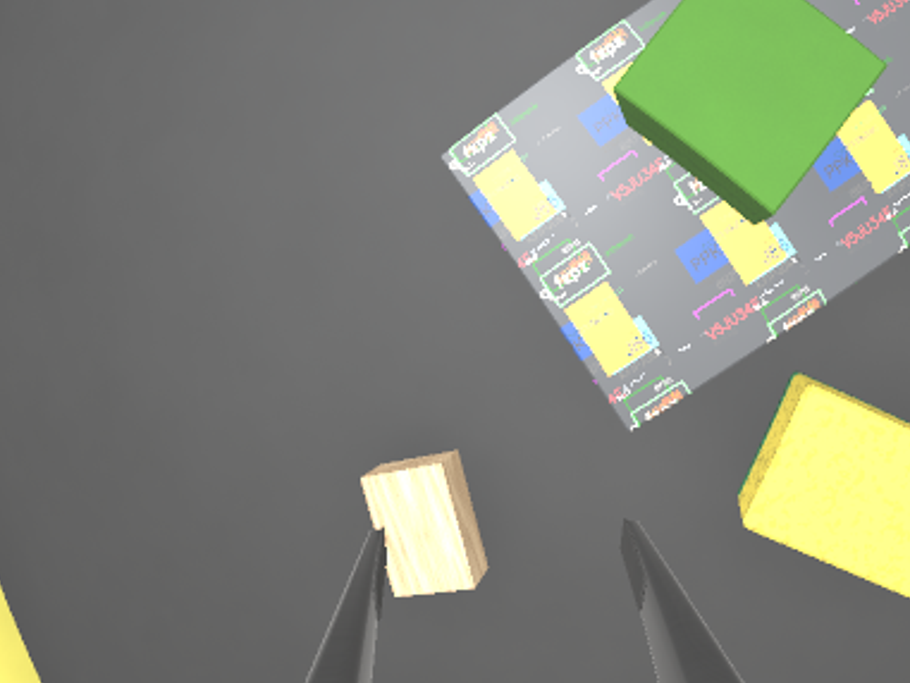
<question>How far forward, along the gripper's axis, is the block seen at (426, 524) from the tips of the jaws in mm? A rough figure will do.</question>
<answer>109</answer>
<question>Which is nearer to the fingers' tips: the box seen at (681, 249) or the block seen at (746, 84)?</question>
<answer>box</answer>
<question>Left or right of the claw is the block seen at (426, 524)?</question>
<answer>left</answer>
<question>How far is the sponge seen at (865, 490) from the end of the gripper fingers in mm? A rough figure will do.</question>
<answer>152</answer>
